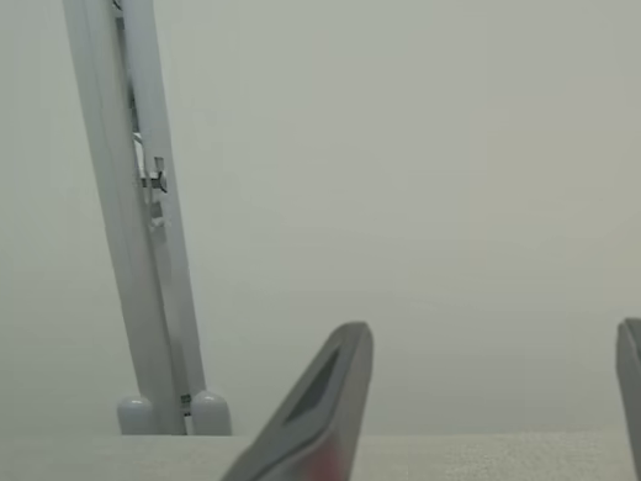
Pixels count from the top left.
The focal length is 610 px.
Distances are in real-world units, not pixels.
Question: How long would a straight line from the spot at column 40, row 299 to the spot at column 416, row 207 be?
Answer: 400 mm

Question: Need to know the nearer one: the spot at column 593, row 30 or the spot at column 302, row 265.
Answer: the spot at column 593, row 30

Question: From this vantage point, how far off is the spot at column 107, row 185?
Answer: 680 mm

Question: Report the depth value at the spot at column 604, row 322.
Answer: 616 mm

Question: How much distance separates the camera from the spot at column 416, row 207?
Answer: 627 mm

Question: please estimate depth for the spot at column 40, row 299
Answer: 719 mm

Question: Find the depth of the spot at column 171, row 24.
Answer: 631 mm

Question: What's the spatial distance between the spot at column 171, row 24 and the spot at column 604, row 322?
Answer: 524 mm

